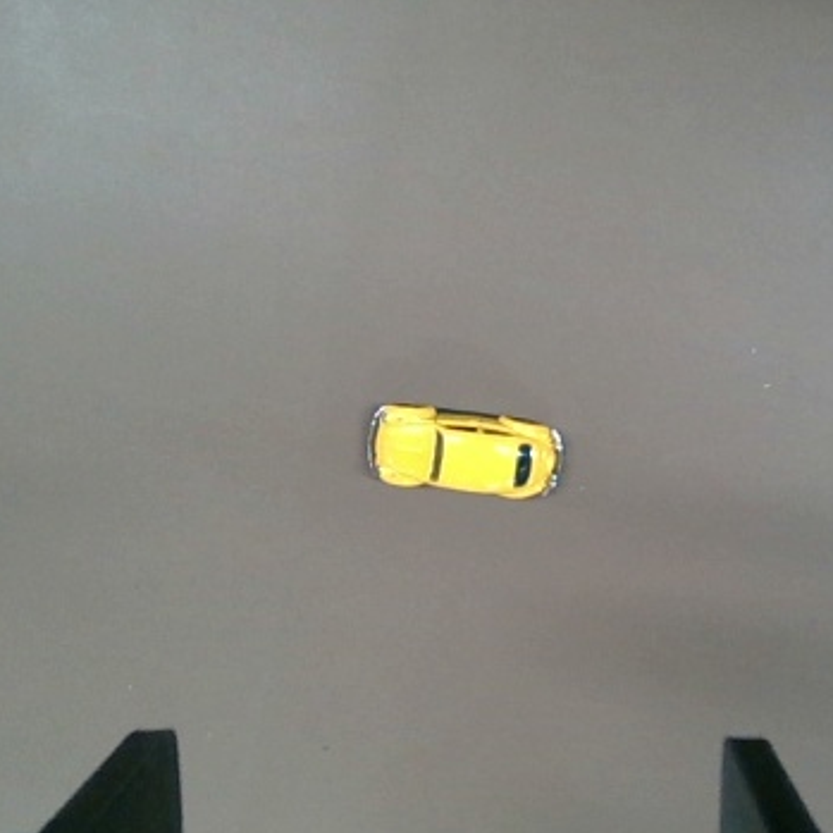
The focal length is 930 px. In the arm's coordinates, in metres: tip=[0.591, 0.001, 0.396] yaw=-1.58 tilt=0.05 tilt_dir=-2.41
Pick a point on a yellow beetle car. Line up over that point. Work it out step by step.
Yellow beetle car: pixel (461, 452)
Spot straight below the gripper: (471, 425)
Error right in the picture ≈ -0.005 m
Error up in the picture ≈ -0.014 m
Picture right, in the arm's axes = (cos(yaw), sin(yaw)) = (cos(-1.58), sin(-1.58)) = (-0.009, -1.000)
Picture up, in the arm's axes = (-sin(yaw), cos(yaw)) = (1.000, -0.009)
Move = error right · picture right + error up · picture up = -0.005 · (-0.009, -1.000) + (-0.014) · (1.000, -0.009) = (-0.014, 0.005) m
Goal = tip + move = (0.591, 0.001) + (-0.014, 0.005) = (0.577, 0.006) m
Length of the move = √((-0.014)² + 0.005²) = 0.015 m
Lined up already (within 0.02 m)? 0.015 < 0.02, so yes
